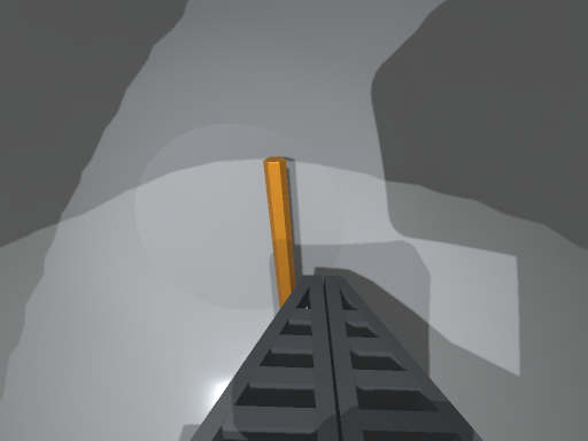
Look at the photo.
- How far off are the gripper fingertips from the spot at (231,86)?
- 0.056 metres.
- Is the driver bit @ (280,225) positioned to the left or right of the gripper in this frame?
- Left.
- Give me the side offset to the bowl @ (380,194), measured from the fingertips.
- Right by 0.014 metres.
- Are my finger tips less than 0.12 metres off from the spot at (69,138)?
- Yes.
- What is the lateral distance, with direction, from the gripper tips to the spot at (139,126)?
- Left by 0.045 metres.
- How far does the hand have to reach forward to get level with the bowl @ (380,194)?
- 0.007 metres.
